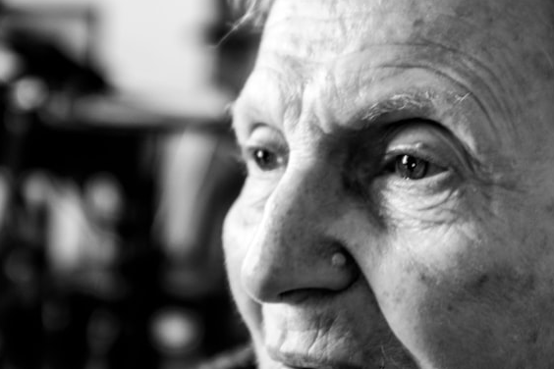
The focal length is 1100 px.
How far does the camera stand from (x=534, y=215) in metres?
0.74

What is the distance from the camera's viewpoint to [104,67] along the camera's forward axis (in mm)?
5624

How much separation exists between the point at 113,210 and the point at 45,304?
59.4 inches

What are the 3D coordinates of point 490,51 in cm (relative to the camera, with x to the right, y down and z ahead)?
(15, -9, 76)

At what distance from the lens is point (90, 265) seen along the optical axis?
15.8 ft

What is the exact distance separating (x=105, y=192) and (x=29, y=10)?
100cm

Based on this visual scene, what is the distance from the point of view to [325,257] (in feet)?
2.55

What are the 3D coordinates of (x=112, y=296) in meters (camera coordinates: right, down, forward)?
(-0.49, 0.34, 3.31)

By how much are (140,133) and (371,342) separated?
2.22 m

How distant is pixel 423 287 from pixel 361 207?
0.08 m

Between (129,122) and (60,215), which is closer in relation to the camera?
(129,122)

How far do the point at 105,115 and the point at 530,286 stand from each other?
7.41ft

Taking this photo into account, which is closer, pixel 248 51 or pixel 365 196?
pixel 365 196

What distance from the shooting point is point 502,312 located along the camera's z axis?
0.74 m

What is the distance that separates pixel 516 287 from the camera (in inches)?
29.0

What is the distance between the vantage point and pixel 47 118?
2.78 meters

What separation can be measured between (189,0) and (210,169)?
2.49 m

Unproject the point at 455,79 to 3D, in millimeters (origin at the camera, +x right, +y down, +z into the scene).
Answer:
(122, -72, 754)

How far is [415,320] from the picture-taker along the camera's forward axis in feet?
2.42

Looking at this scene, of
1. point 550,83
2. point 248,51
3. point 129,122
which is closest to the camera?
point 550,83

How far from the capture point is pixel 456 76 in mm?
755

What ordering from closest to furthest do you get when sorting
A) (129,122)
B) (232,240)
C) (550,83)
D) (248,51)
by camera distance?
(550,83)
(232,240)
(129,122)
(248,51)

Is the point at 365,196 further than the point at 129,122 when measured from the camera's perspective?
No
